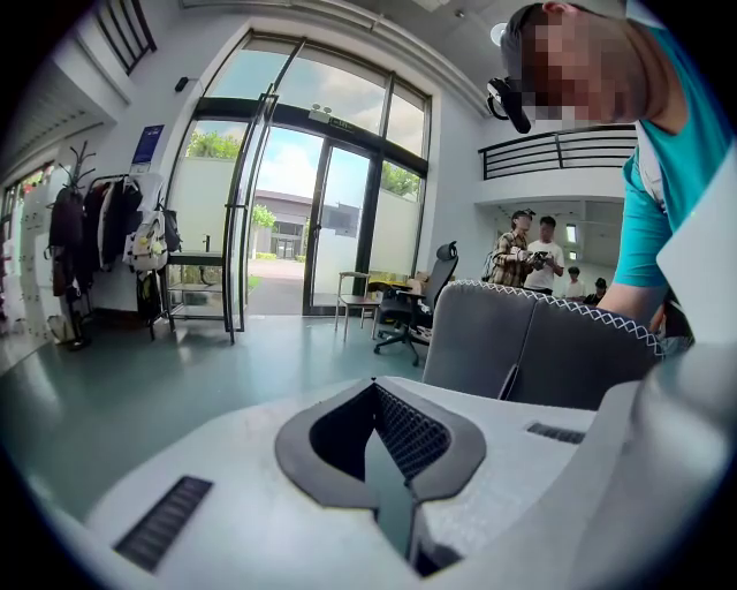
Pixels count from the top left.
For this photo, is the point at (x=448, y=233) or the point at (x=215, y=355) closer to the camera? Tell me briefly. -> Going with the point at (x=215, y=355).
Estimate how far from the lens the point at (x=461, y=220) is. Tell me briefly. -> Maybe 2.74 metres.
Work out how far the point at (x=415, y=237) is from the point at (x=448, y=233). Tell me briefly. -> Roughly 0.57 metres in a straight line.
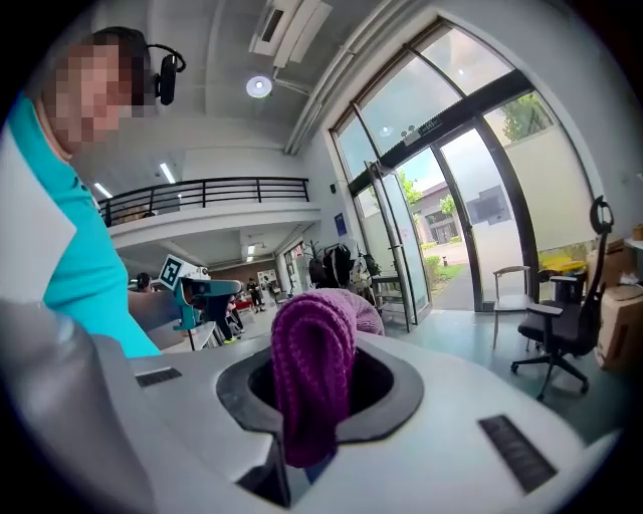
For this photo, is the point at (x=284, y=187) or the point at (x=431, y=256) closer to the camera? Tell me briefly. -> Going with the point at (x=431, y=256).
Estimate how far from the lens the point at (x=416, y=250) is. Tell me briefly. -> Maybe 2.11 metres.
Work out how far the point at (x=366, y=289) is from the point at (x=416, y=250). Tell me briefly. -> Roughly 1.08 metres in a straight line.
